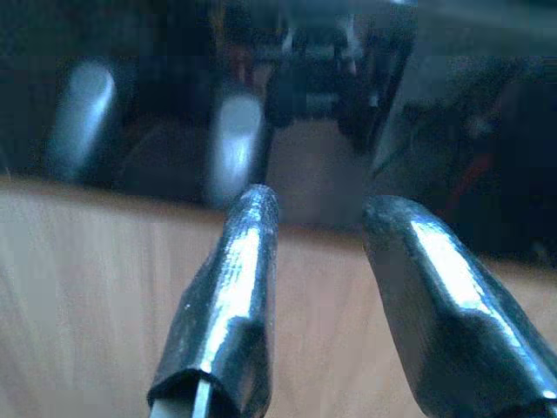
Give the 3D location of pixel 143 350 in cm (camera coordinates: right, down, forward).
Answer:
(-10.9, 11.7, 27.4)

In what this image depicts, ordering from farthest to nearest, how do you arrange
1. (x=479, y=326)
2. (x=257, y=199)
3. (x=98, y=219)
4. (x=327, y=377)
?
(x=327, y=377) > (x=98, y=219) > (x=257, y=199) > (x=479, y=326)

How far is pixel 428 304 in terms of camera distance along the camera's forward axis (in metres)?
0.062

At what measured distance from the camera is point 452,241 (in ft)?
0.218

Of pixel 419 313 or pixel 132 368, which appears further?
pixel 132 368

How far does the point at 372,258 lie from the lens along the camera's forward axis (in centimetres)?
9.2

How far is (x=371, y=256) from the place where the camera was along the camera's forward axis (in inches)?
3.64

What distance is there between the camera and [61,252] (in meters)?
0.224

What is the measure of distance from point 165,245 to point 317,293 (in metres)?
0.098

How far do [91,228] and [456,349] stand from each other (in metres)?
0.206

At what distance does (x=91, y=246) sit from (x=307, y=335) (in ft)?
0.511

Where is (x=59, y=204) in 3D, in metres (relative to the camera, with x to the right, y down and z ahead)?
(-0.125, 0.000, 0.195)

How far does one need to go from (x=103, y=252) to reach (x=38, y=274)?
60mm

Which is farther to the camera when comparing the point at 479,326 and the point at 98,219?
the point at 98,219

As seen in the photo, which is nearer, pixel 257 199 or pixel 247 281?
pixel 247 281

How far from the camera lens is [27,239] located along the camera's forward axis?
0.720 ft

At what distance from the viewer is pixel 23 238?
0.220m

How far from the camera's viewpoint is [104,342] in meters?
0.274

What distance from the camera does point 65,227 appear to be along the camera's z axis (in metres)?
0.209

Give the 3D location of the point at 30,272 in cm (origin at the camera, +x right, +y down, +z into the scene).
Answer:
(-17.2, 4.7, 23.7)

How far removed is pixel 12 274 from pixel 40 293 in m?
0.022

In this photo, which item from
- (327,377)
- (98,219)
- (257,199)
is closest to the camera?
(257,199)
